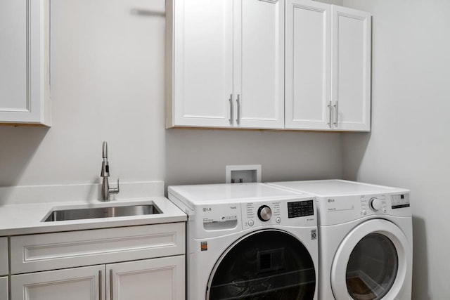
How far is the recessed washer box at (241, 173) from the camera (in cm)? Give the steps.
Edges: (225, 174), (261, 173)
Actual size ≈ 26.2 cm
Apparent size = sqrt((261 - 225)^2 + (174 - 173)^2) = 36 px
Focal length ≈ 310 px
Distance from the camera = focal length * actual size / apparent size = 310 * 26.2 / 36 = 225.6 cm
